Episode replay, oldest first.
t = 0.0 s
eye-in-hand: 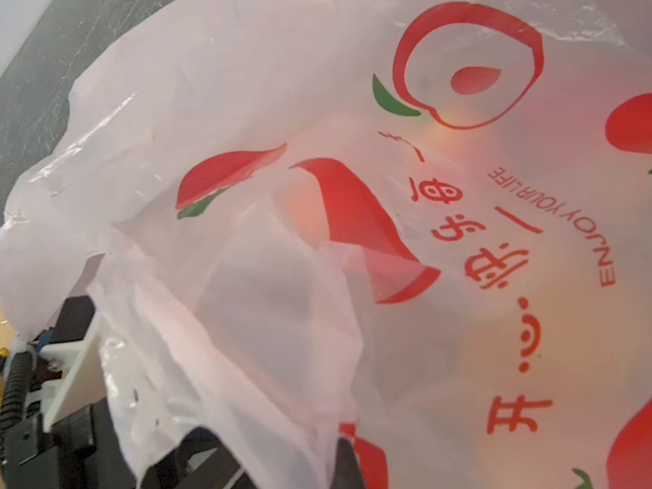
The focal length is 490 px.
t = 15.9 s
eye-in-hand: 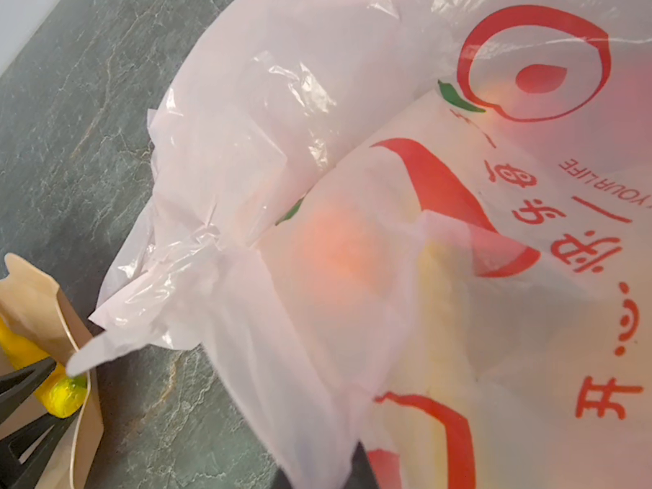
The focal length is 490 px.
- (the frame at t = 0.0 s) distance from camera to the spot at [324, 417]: 9.7 centimetres
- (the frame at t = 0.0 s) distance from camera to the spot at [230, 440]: 8.9 centimetres
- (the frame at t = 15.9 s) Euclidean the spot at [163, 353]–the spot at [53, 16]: 41.9 centimetres
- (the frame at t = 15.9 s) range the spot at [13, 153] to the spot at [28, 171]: 5.4 centimetres
